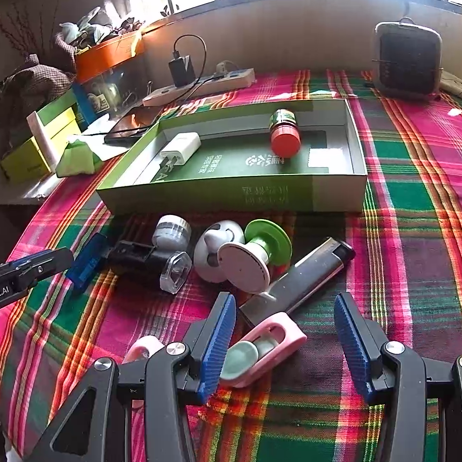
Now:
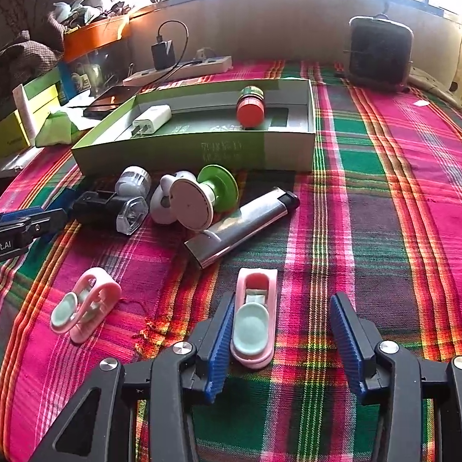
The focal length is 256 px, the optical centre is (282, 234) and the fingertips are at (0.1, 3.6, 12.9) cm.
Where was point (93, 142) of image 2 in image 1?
[120, 181]
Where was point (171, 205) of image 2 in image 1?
[220, 265]
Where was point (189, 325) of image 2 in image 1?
[253, 392]
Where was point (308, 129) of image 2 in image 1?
[351, 158]
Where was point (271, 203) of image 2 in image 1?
[327, 258]
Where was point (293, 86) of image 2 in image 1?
[328, 106]
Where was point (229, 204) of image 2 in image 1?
[282, 261]
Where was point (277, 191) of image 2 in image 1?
[331, 242]
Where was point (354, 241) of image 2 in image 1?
[411, 294]
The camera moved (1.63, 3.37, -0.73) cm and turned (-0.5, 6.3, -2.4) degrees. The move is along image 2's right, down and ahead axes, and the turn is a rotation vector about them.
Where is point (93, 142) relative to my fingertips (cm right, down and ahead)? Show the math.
Same point in image 1: (120, 181)
Lens distortion: too large to triangulate
Depth by eye ≈ 21.6 cm
Right of the camera ≈ -21.2 cm
Down from the camera ≈ -10.3 cm
From the fingertips = (right, down, depth) − fingertips = (-21.2, -10.3, 21.6) − (0.1, 3.6, 12.9) = (-21.3, -13.9, 8.7) cm
Would closing now pinch that exact spot? no
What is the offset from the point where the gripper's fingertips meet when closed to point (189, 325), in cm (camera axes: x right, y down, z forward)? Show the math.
Same point in image 1: (253, 392)
Lens distortion: too large to triangulate
Depth by eye ≈ 11.9 cm
Right of the camera ≈ -4.8 cm
Down from the camera ≈ 4.6 cm
From the fingertips = (right, down, depth) − fingertips = (-4.8, 4.6, 11.9) − (0.1, 3.6, 12.9) = (-4.9, 1.0, -1.0) cm
Would closing now pinch that exact spot? maybe
